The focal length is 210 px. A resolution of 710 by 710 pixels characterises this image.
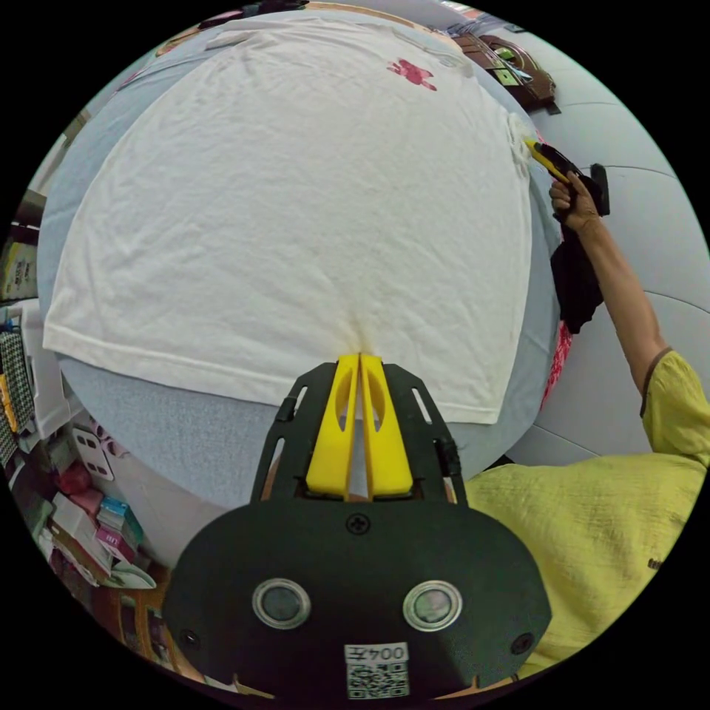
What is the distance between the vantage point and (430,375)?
0.236 metres

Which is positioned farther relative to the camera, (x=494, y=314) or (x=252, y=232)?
(x=494, y=314)

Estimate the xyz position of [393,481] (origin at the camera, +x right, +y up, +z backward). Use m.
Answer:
(0.012, -0.039, -0.062)

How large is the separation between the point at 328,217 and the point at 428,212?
11.7 cm

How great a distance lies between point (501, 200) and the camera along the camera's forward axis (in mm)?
229

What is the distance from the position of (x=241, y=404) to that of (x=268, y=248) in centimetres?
13.3

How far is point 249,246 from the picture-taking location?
0.454ft

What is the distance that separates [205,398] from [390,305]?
0.625ft

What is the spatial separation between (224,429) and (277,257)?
0.513ft

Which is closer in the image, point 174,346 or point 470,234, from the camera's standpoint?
point 174,346

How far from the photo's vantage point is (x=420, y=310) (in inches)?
8.32

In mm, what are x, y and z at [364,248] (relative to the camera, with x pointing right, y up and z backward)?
(7, 105, -175)

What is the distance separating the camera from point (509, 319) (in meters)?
0.282

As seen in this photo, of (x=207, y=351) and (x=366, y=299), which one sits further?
(x=366, y=299)

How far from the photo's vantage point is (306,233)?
153 millimetres

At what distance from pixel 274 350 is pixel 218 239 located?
104 millimetres

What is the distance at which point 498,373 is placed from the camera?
0.298 meters

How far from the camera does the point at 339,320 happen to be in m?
0.181

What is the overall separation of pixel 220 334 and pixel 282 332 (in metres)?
0.052

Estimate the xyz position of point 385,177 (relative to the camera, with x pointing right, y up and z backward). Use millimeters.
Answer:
(29, 190, -163)

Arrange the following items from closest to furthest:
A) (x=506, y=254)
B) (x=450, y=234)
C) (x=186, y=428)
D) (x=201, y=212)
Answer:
(x=201, y=212) < (x=186, y=428) < (x=450, y=234) < (x=506, y=254)

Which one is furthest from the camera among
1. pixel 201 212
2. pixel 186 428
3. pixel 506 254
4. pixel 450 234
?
pixel 506 254

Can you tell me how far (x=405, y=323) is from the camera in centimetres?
20.8
